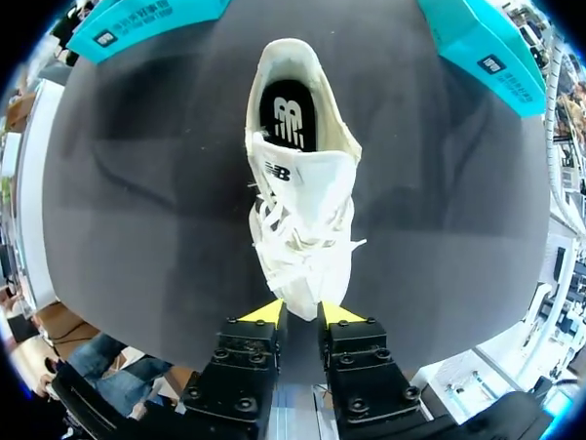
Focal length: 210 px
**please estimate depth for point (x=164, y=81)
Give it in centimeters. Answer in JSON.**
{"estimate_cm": 22.3}

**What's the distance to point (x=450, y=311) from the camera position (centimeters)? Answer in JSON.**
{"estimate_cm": 27.6}

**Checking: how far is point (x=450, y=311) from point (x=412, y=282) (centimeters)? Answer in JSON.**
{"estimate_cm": 14.1}

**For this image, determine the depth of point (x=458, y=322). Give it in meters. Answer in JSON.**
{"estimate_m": 0.281}

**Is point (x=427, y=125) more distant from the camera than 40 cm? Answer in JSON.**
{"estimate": false}

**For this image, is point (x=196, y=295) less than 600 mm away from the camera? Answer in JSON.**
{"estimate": true}

